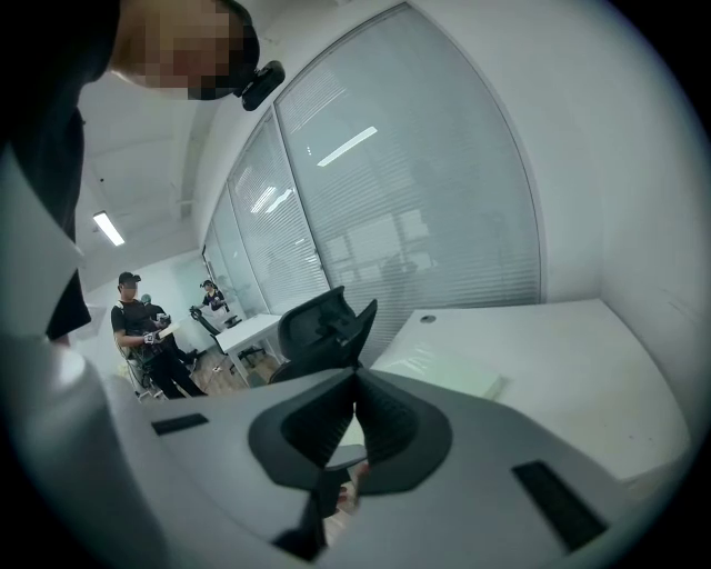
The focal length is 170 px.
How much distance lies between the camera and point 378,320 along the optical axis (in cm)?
93.3

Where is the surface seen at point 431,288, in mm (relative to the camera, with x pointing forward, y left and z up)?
(707, -338, -19)

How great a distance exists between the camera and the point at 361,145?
2.092 feet

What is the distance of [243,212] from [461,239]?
69.73 inches

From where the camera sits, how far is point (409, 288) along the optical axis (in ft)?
2.518

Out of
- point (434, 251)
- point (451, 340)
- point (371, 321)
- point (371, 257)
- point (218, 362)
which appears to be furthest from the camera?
point (218, 362)

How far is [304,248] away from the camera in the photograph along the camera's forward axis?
1050mm

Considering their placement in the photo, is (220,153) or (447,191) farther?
(220,153)

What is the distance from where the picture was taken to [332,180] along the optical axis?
78.2 cm

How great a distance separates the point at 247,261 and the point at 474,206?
196.3cm

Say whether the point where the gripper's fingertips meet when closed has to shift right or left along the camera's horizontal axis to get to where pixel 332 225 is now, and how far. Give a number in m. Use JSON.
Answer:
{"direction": "left", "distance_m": 0.119}

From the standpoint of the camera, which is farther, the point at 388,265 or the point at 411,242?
the point at 388,265

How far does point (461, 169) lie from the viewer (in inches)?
18.91

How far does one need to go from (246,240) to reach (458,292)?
72.50 inches

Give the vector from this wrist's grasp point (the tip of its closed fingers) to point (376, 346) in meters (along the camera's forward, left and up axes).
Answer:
(0.903, -0.134, -0.337)

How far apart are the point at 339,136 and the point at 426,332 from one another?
3.219 feet

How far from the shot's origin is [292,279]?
1.238 m

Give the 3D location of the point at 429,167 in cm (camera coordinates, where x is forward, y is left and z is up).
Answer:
(53.8, -28.4, 45.2)

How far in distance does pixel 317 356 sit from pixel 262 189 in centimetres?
130.0

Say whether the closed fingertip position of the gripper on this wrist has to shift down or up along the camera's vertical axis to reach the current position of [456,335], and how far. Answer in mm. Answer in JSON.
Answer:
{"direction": "down", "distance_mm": 117}

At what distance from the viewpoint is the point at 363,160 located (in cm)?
66.2

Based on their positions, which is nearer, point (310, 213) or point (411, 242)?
point (411, 242)

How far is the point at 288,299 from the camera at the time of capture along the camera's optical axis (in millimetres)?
1378

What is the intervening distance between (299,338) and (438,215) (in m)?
0.686

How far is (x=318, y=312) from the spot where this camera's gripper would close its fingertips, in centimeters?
47.1

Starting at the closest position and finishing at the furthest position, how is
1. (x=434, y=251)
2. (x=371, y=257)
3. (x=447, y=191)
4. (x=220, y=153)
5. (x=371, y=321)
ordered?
(x=447, y=191) < (x=434, y=251) < (x=371, y=321) < (x=371, y=257) < (x=220, y=153)

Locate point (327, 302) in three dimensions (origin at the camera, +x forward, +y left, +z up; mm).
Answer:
(580, 101, -66)
